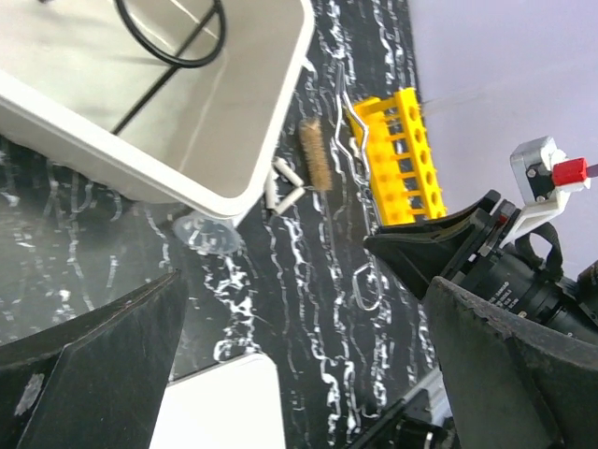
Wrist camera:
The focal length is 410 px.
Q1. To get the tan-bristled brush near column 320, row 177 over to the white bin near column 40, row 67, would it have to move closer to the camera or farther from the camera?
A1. closer

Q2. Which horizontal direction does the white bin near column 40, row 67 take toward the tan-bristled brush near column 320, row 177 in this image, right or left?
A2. right

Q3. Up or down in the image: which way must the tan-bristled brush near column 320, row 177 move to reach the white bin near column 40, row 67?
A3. up

